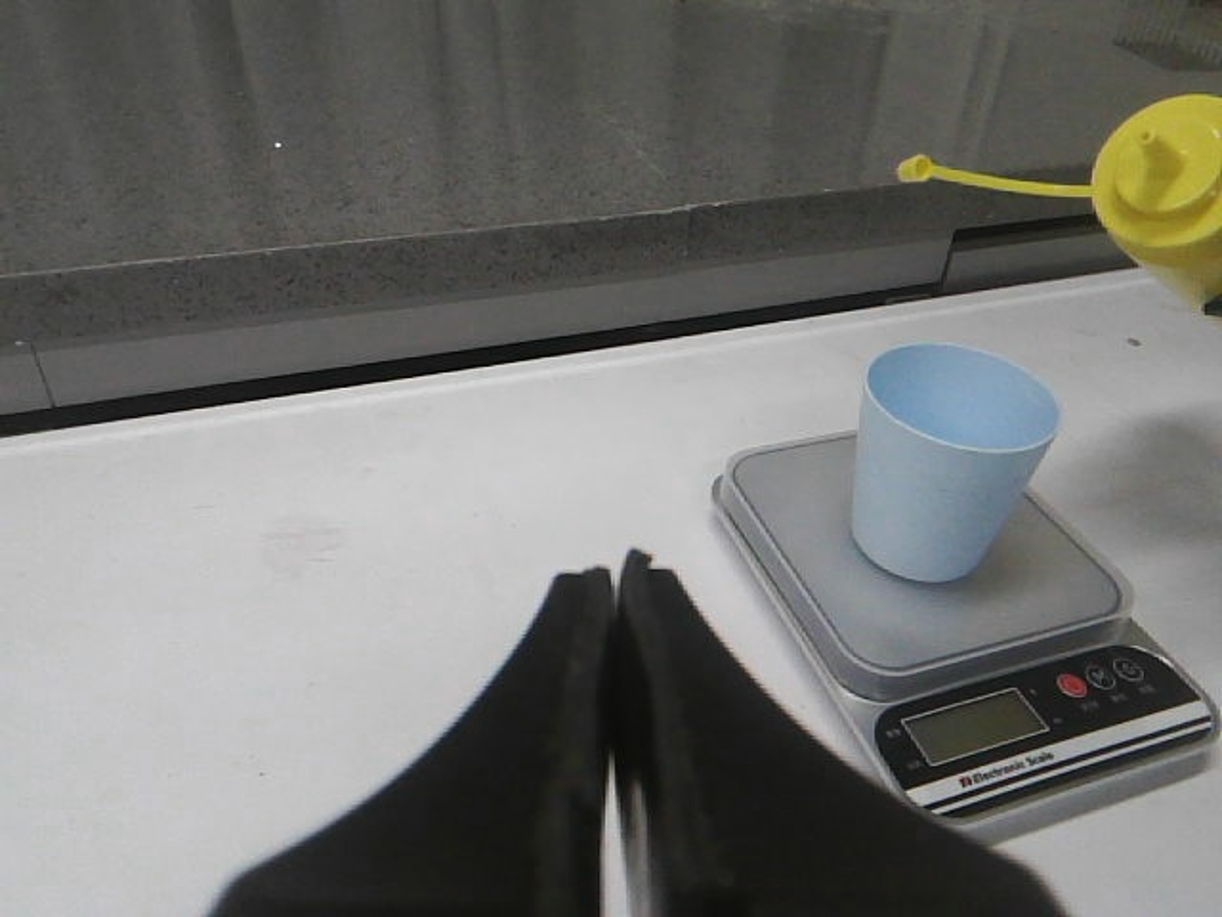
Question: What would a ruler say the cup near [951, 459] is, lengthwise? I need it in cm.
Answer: Based on the photo, the length of the cup near [951, 459] is estimated at 10.2cm.

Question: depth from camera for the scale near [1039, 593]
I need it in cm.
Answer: From where the picture was taken, the scale near [1039, 593] is about 40.7cm away.

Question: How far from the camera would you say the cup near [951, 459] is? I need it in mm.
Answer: From the lens, the cup near [951, 459] is about 354mm away.

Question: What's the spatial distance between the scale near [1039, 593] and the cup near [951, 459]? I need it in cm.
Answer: The vector from the scale near [1039, 593] to the cup near [951, 459] has a length of 9.8cm.

